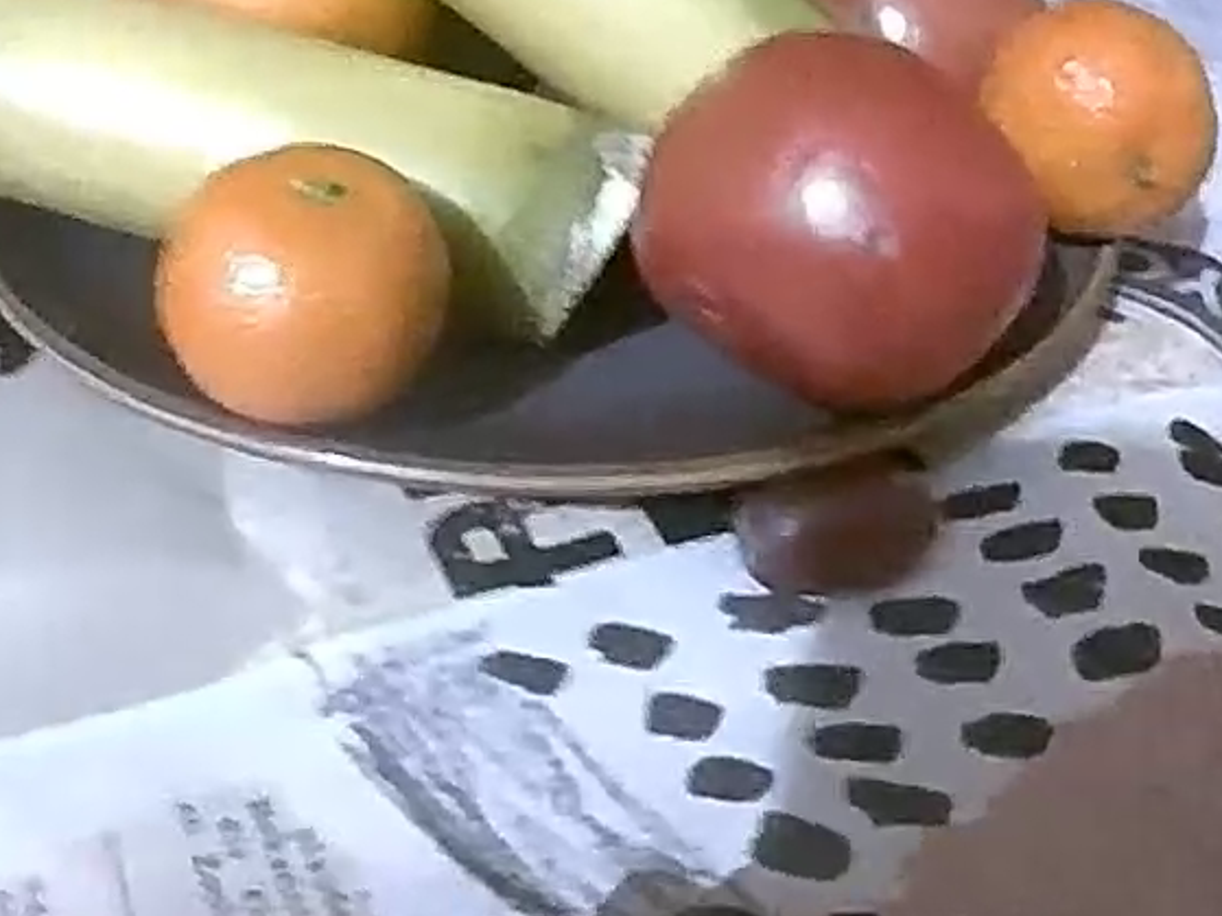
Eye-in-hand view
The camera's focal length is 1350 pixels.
Q: To get to the dark shallow plate at <630, 405>, what vertical direction in the photo does the small dark reddish-brown round fruit at <838, 217> need to move in?
A) down
B) up
A: A
Q: Is the small dark reddish-brown round fruit at <838, 217> too wide for a 10 cm grip?
A) No
B) Yes
A: A
Q: Judging by the photo, is the small orange at <302, 276> more to the left or more to the right than the dark shallow plate at <630, 405>?
A) right
B) left
A: B
Q: Choose right or left: where is the small dark reddish-brown round fruit at <838, 217> relative to the dark shallow plate at <630, 405> in the photo?
A) right
B) left
A: A
